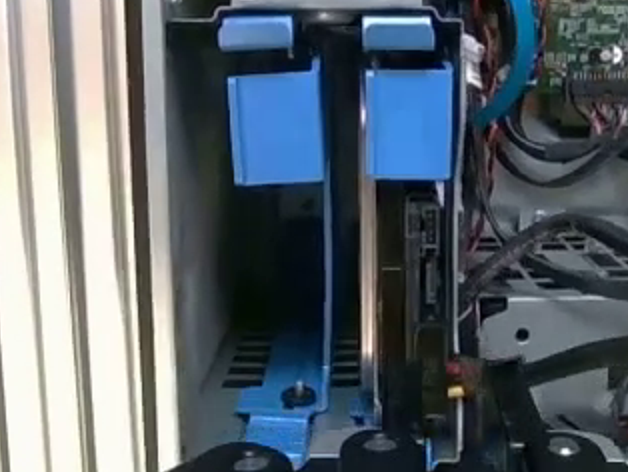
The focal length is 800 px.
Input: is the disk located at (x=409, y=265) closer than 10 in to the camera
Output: Yes
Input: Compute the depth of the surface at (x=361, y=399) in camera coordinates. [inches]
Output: 8.7
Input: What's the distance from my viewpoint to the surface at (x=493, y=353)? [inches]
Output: 10.2
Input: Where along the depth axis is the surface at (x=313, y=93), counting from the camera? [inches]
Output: 7.4
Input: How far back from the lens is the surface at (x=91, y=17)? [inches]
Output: 13.3
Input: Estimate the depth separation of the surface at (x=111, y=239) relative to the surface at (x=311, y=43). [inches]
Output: 6.5
